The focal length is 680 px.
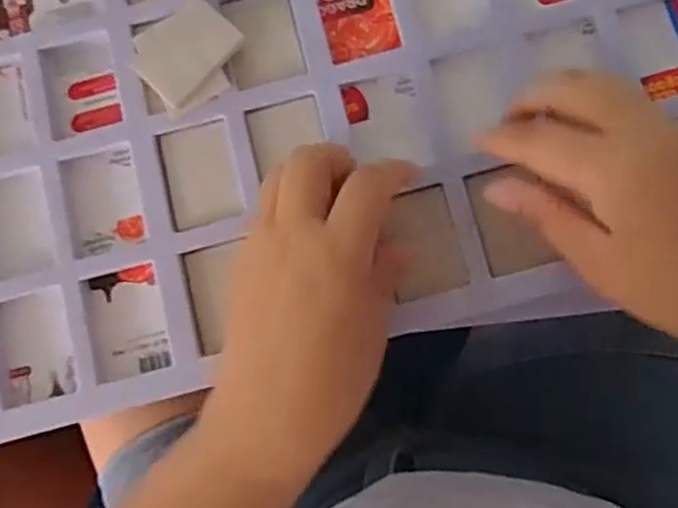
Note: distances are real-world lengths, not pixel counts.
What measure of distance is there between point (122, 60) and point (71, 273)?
117 mm

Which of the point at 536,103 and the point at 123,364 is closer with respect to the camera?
the point at 536,103

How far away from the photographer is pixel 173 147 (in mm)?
366

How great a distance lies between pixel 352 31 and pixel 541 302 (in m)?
0.176

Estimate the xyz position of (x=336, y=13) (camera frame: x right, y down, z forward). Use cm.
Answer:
(-0.2, -13.6, 37.0)

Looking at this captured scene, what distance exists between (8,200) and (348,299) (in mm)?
208

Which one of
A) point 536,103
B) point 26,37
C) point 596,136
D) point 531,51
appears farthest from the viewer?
point 26,37

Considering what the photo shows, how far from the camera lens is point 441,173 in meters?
0.352

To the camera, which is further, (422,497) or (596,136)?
(422,497)

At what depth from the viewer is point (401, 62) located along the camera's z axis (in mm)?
360

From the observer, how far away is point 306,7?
0.361 metres

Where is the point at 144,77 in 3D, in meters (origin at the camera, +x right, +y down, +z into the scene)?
(-0.106, -0.097, 0.366)

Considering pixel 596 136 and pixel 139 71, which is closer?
pixel 596 136

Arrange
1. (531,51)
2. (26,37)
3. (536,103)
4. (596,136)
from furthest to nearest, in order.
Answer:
(26,37), (531,51), (536,103), (596,136)

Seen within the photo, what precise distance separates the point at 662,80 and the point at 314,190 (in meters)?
0.201

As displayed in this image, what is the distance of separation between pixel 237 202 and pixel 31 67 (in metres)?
0.140

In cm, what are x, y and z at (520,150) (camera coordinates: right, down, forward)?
(7.7, -4.5, 28.4)

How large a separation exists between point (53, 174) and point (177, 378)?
0.419 feet

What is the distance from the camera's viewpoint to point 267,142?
1.197 ft

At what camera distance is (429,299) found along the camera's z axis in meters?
0.351

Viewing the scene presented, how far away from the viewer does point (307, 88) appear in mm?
359

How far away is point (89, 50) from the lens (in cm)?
37.9

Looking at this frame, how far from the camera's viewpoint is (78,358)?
0.374 meters
